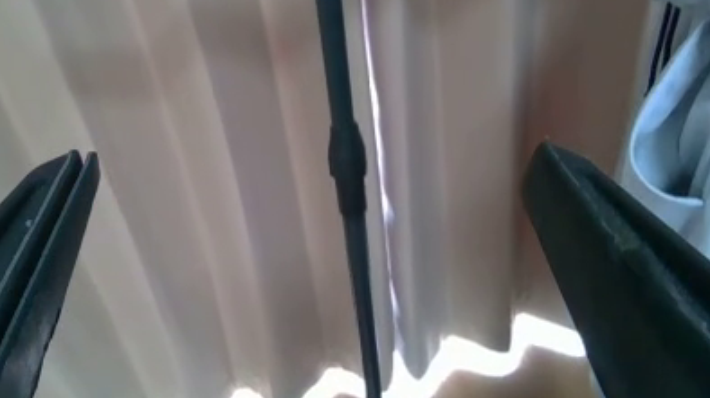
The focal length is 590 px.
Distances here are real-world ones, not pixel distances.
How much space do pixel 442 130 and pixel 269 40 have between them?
0.30 m

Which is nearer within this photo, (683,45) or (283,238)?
(683,45)

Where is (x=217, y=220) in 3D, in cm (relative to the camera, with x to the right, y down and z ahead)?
(-22.1, 3.3, 91.3)

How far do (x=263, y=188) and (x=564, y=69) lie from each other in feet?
1.55

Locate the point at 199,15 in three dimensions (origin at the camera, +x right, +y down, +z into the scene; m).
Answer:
(-0.194, -0.229, 0.704)

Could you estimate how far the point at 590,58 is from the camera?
903 mm

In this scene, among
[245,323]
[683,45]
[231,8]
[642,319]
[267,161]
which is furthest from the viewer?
[245,323]

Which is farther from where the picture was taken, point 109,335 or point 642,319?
point 109,335

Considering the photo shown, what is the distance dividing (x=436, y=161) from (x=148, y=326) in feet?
1.88

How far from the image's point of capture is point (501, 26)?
82.1 cm

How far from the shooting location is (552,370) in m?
1.26

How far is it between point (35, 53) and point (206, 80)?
214 mm

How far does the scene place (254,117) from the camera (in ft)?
2.69

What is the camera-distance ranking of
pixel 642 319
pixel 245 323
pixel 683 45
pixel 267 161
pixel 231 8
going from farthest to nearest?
pixel 245 323 > pixel 267 161 > pixel 231 8 > pixel 683 45 > pixel 642 319

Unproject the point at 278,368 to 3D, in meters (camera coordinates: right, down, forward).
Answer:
(-0.156, 0.336, 1.163)

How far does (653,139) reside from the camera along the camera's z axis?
450mm

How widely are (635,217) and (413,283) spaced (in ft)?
3.17

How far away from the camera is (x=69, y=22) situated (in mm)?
655

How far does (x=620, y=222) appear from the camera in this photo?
0.385 ft

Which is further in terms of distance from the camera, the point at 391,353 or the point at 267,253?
the point at 391,353

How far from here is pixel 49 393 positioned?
104.6 cm

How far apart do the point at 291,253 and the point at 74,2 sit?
527 millimetres

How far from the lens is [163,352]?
1.06 metres
